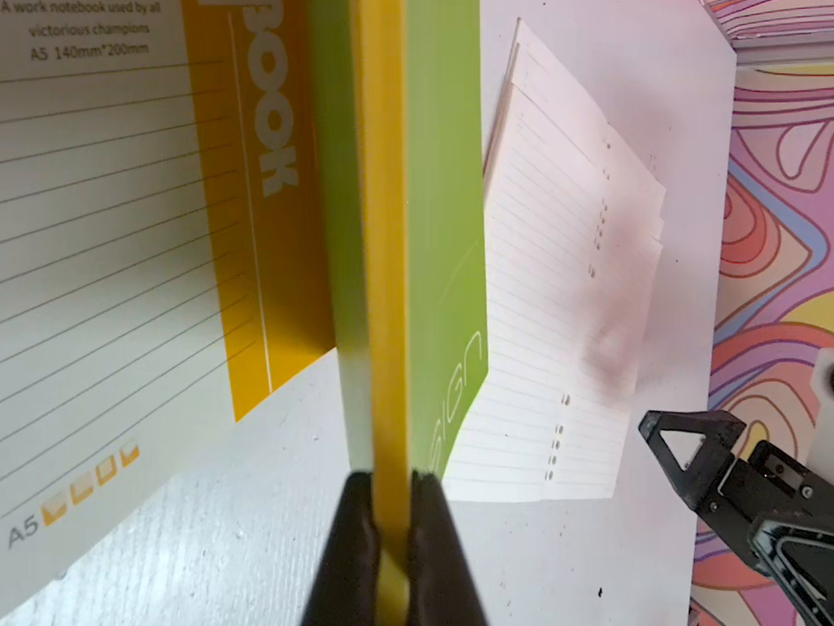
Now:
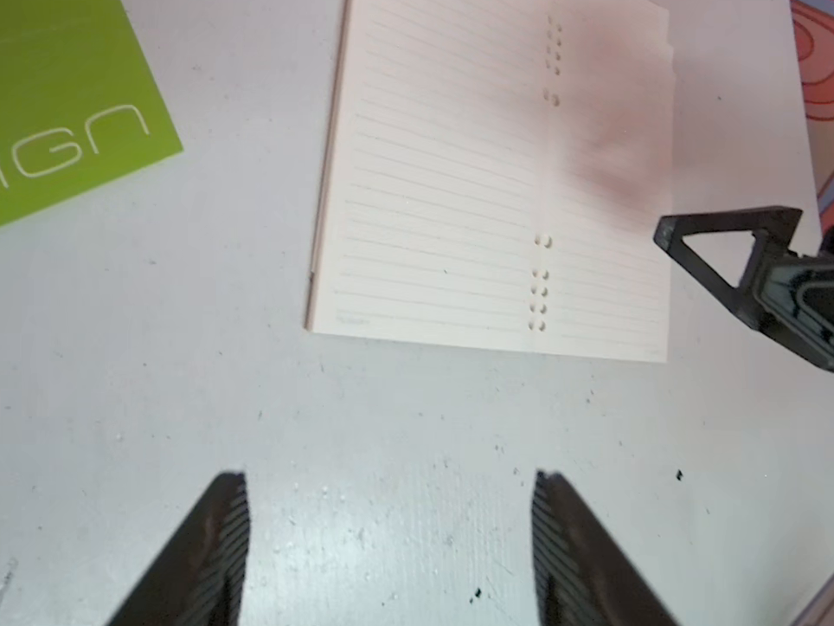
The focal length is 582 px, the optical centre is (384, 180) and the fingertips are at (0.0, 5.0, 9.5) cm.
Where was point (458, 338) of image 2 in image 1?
[500, 492]
